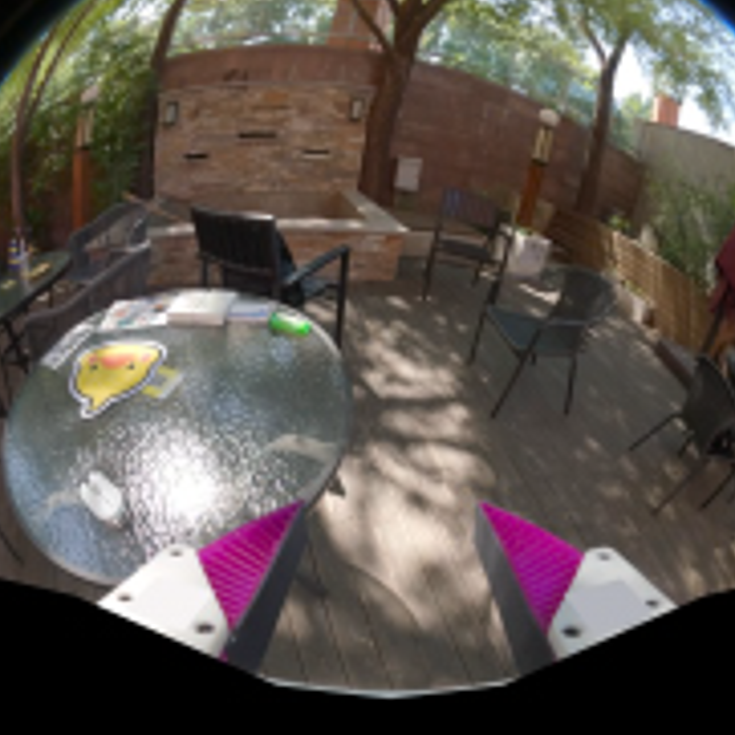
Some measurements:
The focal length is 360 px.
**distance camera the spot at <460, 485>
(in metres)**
1.39

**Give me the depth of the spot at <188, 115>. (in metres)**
2.89

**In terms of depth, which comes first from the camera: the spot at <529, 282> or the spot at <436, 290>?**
spot at <436, 290>

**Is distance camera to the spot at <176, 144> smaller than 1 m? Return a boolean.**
False

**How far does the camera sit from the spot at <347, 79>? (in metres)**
3.20

